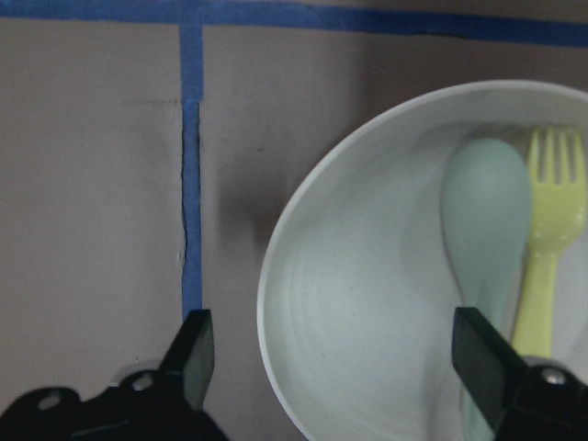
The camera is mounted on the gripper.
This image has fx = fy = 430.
fingers to the fork seen at x=556, y=170 forward along the approach axis - 1.5 inches
left-right and up-down from the tool axis to the fork seen at x=556, y=170 - Right by 3.8 inches, up by 2.1 inches
